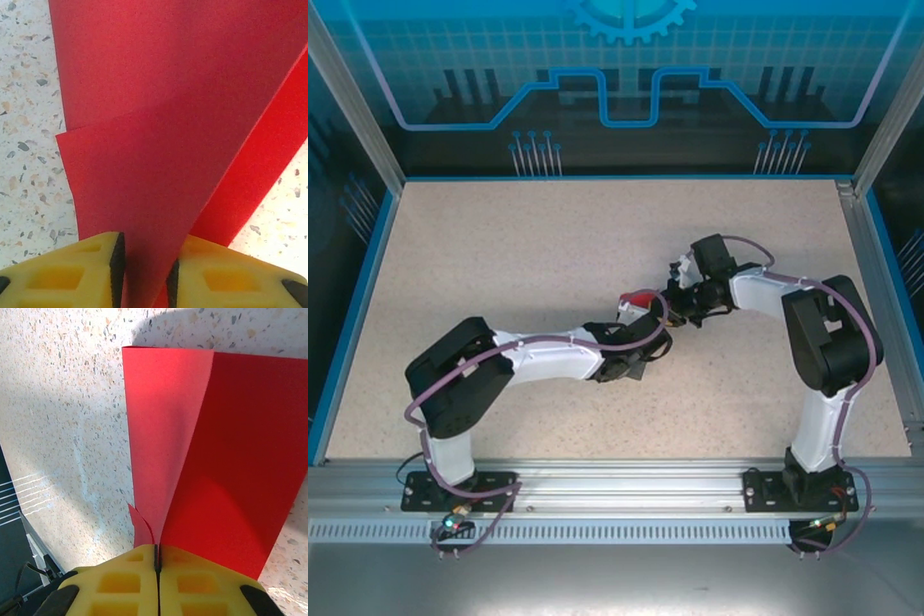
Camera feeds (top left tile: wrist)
1. by how far is the sheet at pixel (186, 70) above or below the gripper axis in the wrist cam image
Report lengths in centimeters. Tell me briefly.
Target offset 4.8 centimetres up.
2. How far must the jaws travel forward to reach the level of the sheet at pixel (186, 70) (centimeters)? Tell me briefly.
Looks like 3.0 centimetres.
3. need to line the fingers up with the sheet at pixel (186, 70), which way, left or right? Tell me briefly.
Right, as far as I can tell.
